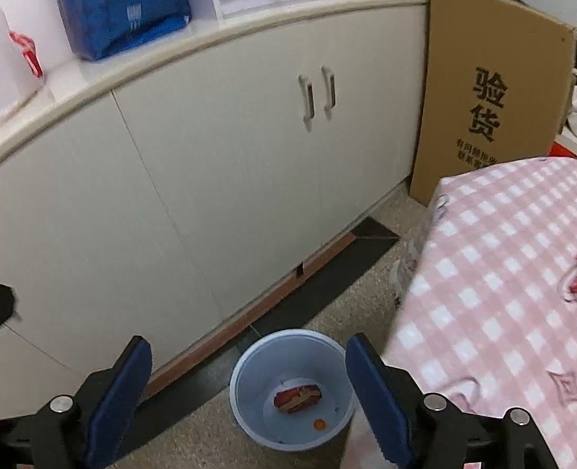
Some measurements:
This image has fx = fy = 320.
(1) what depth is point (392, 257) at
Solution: 105.3 cm
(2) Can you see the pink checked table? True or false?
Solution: true
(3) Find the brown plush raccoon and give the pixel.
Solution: This image doesn't seem to have a brown plush raccoon in it.
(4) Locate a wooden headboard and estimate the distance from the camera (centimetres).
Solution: I can't spot any wooden headboard.
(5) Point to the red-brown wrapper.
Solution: (297, 397)
